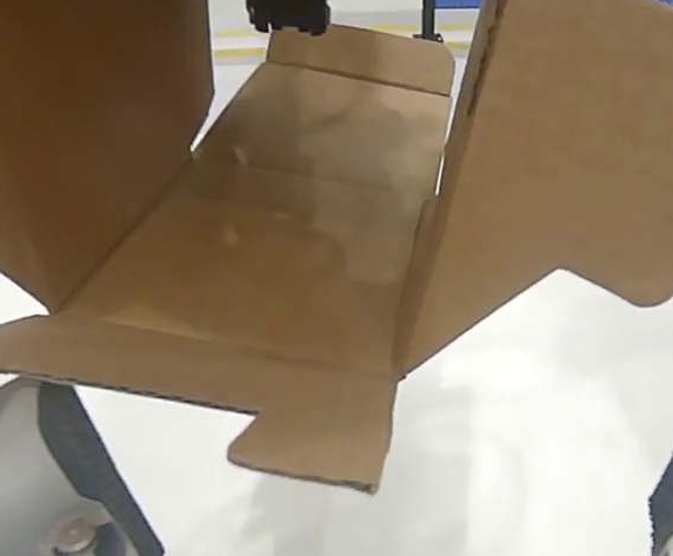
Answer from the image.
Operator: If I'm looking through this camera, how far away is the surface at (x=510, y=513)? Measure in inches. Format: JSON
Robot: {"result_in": 9.3}
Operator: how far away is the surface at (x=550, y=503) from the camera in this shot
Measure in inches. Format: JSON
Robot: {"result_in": 9.5}
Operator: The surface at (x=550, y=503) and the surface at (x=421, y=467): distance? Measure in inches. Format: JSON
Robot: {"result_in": 2.5}
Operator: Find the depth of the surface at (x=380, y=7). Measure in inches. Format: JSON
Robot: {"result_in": 114.2}
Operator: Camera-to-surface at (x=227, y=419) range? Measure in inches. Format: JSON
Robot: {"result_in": 11.5}
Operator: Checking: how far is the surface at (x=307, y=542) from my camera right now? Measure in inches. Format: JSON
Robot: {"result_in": 9.1}
